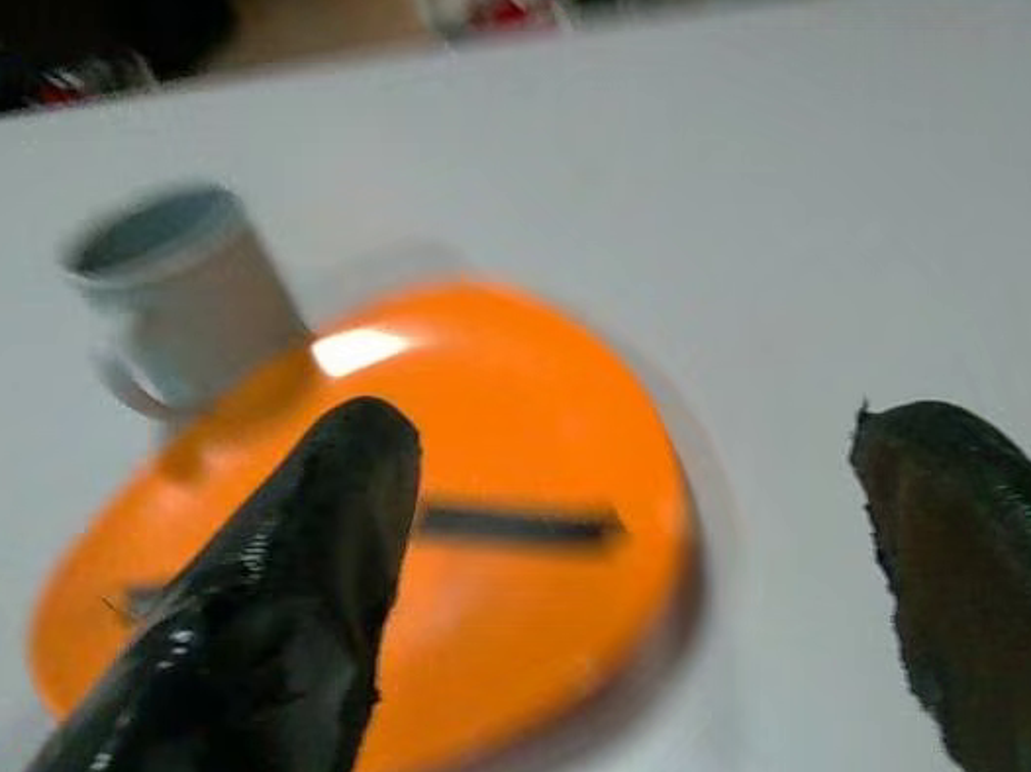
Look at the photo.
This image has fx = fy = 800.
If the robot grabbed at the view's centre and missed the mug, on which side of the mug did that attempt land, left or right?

right

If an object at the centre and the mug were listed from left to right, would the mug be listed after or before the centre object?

before

